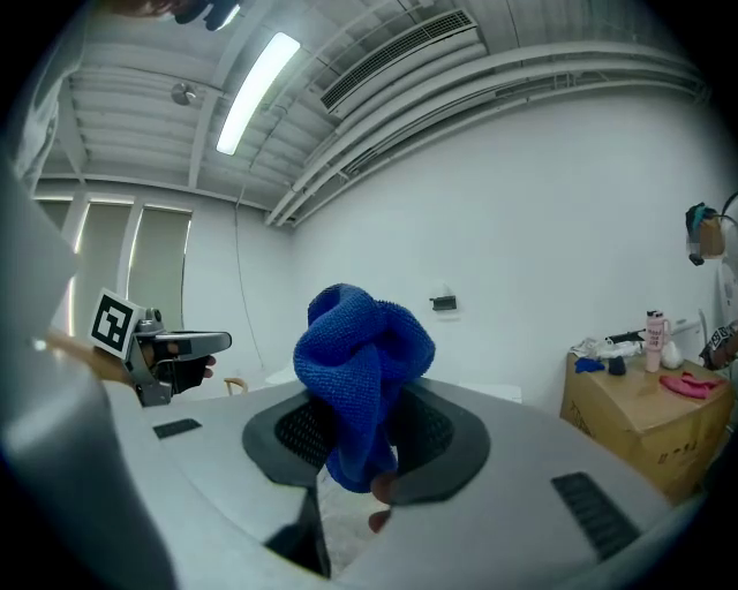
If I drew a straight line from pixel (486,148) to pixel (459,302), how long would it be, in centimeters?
119.2 cm.
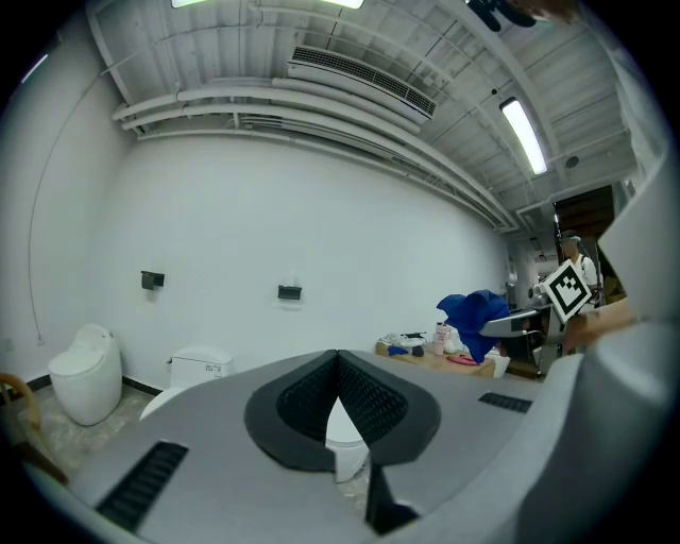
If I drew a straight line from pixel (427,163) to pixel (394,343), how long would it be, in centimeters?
181.9 cm.
